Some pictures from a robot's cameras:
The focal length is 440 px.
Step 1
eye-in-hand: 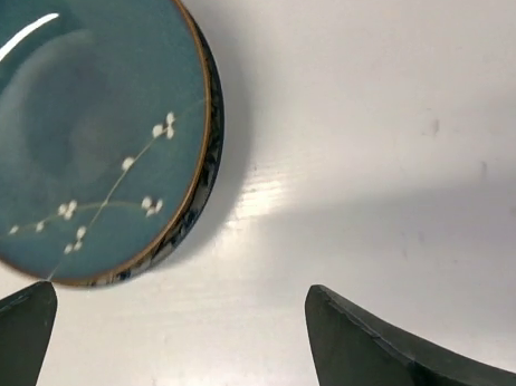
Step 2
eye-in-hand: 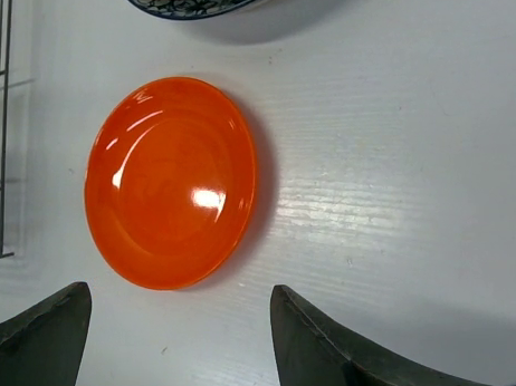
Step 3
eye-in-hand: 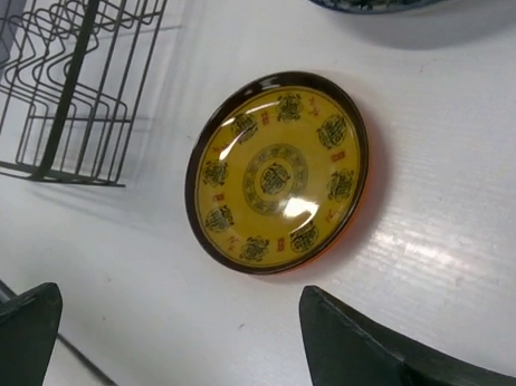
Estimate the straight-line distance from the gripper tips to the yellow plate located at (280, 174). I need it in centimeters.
Around 19.8 centimetres
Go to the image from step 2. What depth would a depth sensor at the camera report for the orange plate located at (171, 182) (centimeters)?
Around 31.9 centimetres
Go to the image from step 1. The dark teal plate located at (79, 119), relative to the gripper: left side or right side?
Left
